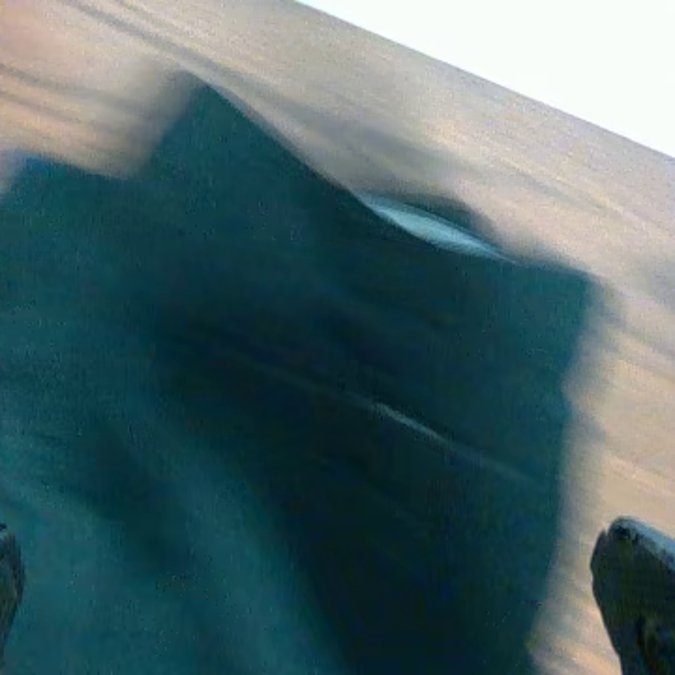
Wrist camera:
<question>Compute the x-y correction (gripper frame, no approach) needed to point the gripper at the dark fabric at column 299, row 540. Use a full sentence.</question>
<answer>To center the dark fabric at column 299, row 540 on the tool axis, the gripper moves 0.004 metres to the left and 0.097 metres down.</answer>
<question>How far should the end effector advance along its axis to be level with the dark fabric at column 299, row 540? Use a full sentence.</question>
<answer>The axial distance from the jaws to the dark fabric at column 299, row 540 is 0.102 metres.</answer>
